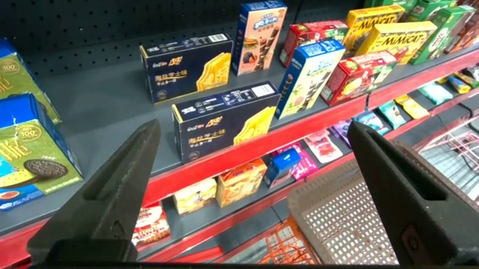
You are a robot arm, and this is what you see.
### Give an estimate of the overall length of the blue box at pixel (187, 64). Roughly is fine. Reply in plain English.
around 0.17m

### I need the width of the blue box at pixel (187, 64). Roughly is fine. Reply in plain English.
roughly 0.11m

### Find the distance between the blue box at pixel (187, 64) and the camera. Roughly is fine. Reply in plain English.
0.46m.

